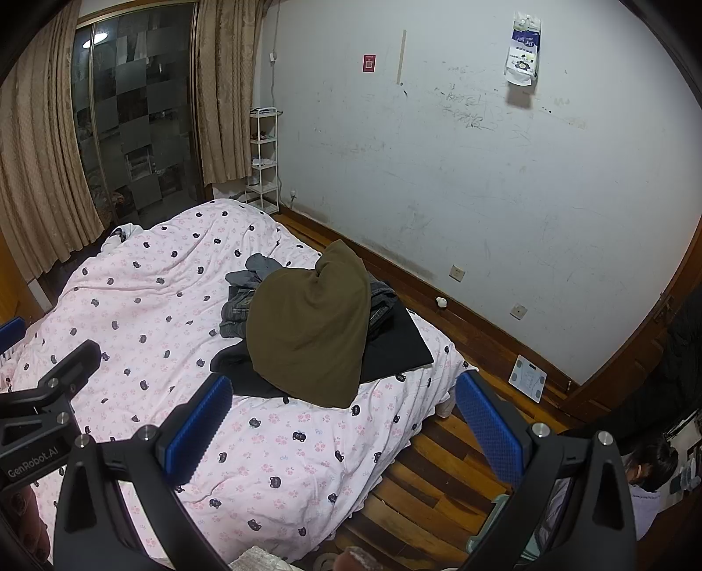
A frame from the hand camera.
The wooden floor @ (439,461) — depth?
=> 964 mm
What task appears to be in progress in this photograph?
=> Sorting or folding clothes
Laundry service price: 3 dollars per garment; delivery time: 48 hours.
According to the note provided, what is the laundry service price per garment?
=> 3 dollars
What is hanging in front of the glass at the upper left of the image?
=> Beige curtains
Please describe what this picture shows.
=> The picture shows a bedroom in which a pile of dark garments rests on a bed with a pink patterned cover, with gripper jaws visible in the foreground.
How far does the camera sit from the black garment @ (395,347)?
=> 781 mm
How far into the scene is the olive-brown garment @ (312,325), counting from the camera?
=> 689 mm
